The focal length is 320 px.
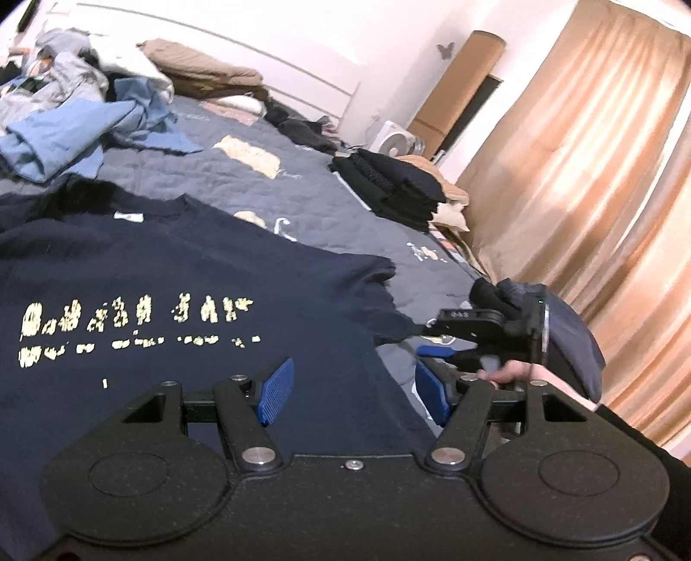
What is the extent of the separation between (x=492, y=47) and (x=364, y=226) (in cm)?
185.1

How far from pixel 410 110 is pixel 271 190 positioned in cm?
182.0

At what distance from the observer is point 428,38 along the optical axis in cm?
168.8

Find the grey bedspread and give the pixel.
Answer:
(346, 207)

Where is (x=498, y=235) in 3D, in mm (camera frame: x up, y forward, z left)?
(271, 1626, -773)

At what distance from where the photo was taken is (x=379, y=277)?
534 mm

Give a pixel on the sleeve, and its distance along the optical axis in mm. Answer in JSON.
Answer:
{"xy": [372, 285], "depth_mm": 515}

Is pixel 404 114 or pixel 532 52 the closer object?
pixel 532 52

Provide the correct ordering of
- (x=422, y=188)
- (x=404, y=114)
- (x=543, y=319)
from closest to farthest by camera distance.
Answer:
(x=543, y=319), (x=422, y=188), (x=404, y=114)

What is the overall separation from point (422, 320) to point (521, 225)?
1.29m

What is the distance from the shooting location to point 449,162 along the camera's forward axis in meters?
1.91

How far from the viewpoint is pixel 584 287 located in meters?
1.20

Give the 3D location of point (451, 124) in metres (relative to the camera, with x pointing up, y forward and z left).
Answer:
(1.027, 1.819, -0.611)

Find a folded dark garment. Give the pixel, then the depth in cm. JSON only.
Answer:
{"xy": [570, 337], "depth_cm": 54.6}

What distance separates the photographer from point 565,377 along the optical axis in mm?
495

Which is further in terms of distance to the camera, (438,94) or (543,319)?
(438,94)

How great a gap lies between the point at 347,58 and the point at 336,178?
3.570ft

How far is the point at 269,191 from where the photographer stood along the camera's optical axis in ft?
2.16

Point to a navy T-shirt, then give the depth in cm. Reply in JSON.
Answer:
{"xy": [173, 281], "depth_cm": 29.2}

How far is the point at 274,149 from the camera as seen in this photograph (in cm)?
94.9

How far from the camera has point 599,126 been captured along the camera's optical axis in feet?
3.78
